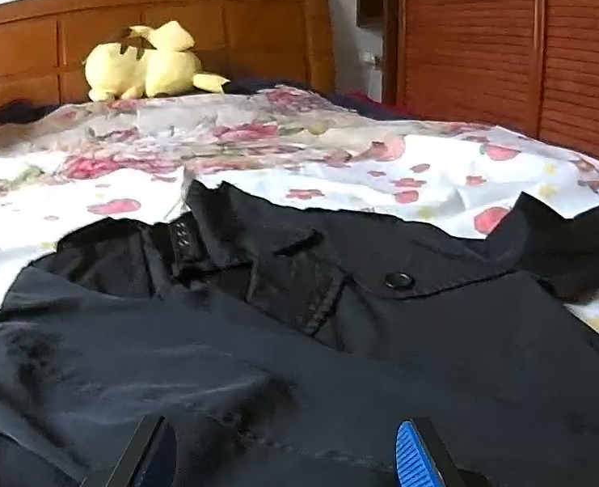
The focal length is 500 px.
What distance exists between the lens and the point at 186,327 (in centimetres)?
28.1

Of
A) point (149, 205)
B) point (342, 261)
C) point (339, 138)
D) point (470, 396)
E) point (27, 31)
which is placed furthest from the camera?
point (27, 31)

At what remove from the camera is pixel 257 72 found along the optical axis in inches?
65.80

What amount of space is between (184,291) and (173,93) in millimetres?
1280

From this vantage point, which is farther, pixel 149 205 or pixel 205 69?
pixel 205 69

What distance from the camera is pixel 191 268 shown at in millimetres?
355

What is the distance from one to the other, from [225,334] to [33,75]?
1573mm

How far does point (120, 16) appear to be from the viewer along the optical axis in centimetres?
150.8

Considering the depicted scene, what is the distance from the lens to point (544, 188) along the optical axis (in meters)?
0.534

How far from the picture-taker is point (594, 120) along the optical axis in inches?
37.30

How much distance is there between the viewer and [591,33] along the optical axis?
90.2cm

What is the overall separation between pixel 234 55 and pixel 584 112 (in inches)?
44.35

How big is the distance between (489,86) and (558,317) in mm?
1209

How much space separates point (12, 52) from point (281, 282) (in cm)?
159.0

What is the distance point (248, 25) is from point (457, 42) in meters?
0.707

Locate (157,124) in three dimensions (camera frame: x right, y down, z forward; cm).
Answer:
(-35.8, -30.7, 123.3)

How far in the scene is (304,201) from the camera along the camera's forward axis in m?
0.618

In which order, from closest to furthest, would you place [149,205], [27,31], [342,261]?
[342,261]
[149,205]
[27,31]

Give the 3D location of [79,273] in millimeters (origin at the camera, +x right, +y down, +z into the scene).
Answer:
(-160, 19, 345)

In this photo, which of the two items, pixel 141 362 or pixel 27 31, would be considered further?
pixel 27 31

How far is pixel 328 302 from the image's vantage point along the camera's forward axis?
11.90 inches

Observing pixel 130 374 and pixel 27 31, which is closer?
pixel 130 374

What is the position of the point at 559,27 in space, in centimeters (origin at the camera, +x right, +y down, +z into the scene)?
(59.9, -50.9, 98.9)
